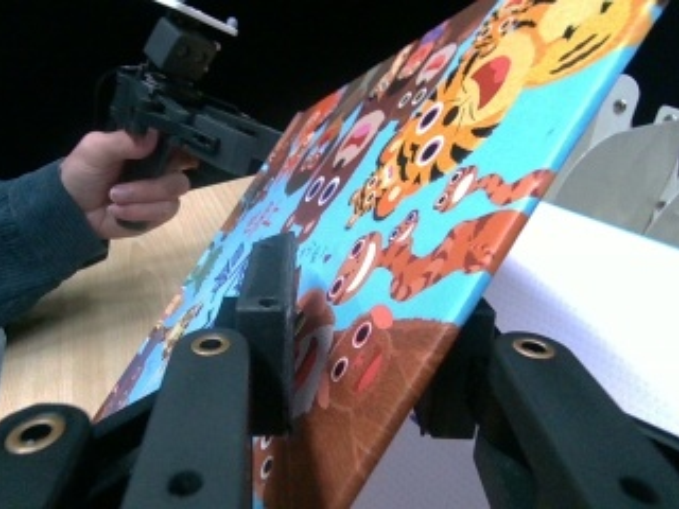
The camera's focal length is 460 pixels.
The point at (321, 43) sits 79.5 cm from the camera.
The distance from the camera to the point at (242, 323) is 7.4 cm.
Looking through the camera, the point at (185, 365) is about 6.4 cm away.
